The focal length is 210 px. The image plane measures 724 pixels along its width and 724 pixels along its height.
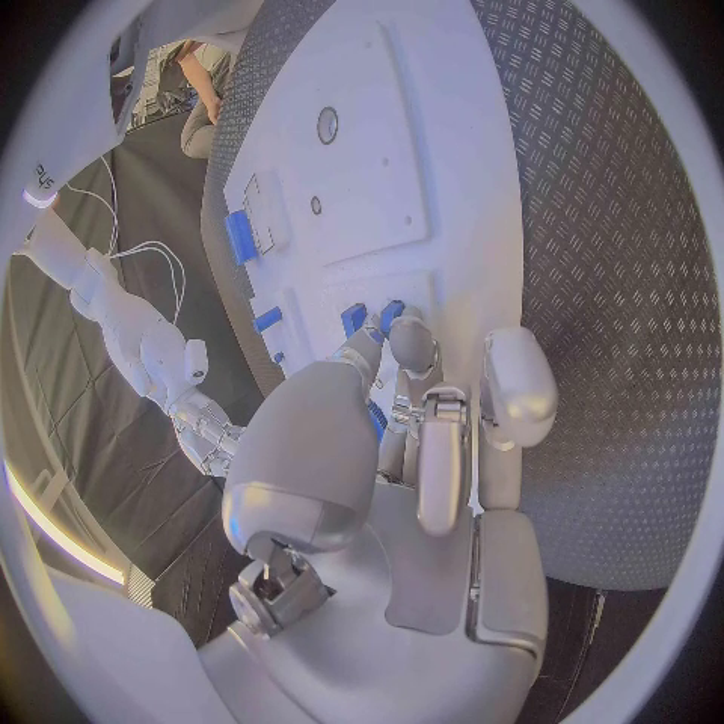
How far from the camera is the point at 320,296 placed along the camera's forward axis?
19.9 cm

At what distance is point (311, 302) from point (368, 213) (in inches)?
4.52

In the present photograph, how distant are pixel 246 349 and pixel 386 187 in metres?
0.633

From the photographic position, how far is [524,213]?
7.3 centimetres

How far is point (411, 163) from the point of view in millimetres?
91

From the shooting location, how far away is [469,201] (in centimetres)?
8.7

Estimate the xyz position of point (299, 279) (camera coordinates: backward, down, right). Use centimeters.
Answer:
(-21.4, -7.6, -7.4)

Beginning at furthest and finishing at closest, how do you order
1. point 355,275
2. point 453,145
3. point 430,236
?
point 355,275 > point 430,236 > point 453,145

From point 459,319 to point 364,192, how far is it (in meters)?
0.090

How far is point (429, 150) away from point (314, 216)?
0.345ft

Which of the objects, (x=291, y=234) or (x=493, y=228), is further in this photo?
(x=291, y=234)

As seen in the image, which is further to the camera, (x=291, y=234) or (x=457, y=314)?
(x=291, y=234)

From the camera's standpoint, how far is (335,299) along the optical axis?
185mm

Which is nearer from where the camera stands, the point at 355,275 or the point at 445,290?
the point at 445,290

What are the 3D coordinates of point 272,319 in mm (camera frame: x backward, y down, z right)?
(-251, -48, -123)

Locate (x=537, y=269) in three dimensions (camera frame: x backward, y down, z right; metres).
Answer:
(-0.080, -0.040, 0.091)

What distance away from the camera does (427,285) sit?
0.392 feet

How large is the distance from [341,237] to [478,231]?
0.322ft

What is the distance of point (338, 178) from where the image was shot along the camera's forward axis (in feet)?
0.404

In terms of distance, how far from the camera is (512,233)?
80 millimetres

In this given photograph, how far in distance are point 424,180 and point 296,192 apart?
12.5 centimetres

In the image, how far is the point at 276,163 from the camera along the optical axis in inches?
6.36

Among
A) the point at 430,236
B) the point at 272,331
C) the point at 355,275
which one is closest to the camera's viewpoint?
the point at 430,236
